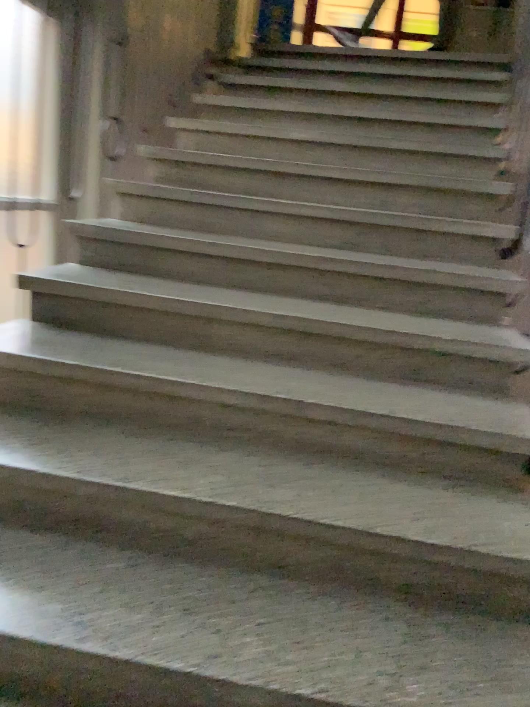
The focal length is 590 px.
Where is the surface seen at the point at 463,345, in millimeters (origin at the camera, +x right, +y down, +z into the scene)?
(589, -2, 1726)

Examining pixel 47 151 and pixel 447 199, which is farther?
pixel 447 199

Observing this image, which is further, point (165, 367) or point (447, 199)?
point (447, 199)

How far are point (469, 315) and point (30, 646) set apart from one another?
1.59 m

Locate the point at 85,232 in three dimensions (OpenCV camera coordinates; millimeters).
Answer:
(-660, -420, 2164)

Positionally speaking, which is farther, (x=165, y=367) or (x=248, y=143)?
(x=248, y=143)

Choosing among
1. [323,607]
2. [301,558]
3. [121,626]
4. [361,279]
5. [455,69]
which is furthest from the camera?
[455,69]

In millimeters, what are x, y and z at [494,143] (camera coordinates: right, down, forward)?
(1066, -936, 2713)

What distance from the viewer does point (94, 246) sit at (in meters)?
2.19

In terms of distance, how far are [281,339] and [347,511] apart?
67cm

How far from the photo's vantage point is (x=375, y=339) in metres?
1.77

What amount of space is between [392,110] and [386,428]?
220 cm

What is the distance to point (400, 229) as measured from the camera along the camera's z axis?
90.3 inches

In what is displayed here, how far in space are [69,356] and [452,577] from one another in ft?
3.71

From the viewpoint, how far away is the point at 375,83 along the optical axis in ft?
11.2

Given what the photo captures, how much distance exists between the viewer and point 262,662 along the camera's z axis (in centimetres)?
105

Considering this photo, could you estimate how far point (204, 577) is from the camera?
4.14ft

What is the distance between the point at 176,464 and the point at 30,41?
4.65 ft

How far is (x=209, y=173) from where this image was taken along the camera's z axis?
265cm

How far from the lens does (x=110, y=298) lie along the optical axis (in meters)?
1.87

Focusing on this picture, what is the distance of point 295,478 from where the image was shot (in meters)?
1.42

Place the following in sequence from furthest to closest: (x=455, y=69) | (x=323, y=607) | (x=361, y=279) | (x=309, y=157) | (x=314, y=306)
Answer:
(x=455, y=69), (x=309, y=157), (x=361, y=279), (x=314, y=306), (x=323, y=607)

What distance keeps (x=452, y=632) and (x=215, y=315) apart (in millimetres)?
1077
